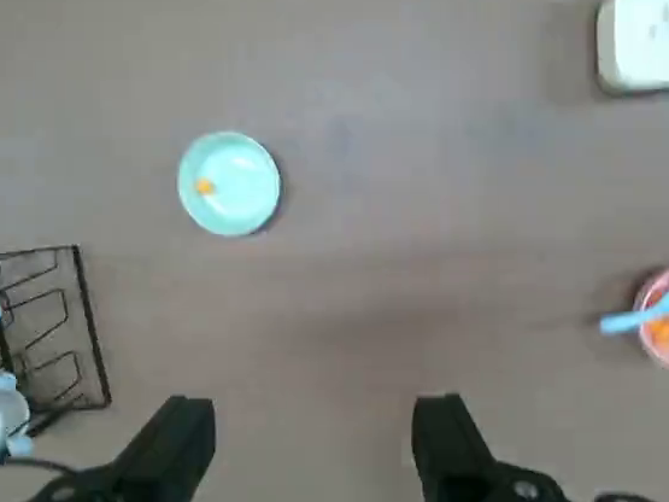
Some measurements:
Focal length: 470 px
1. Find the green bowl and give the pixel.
229,181
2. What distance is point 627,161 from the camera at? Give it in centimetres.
56.7 cm
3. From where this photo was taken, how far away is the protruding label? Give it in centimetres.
Not in frame
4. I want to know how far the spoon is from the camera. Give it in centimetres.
55.0 cm
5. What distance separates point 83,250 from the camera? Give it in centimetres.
62.0 cm
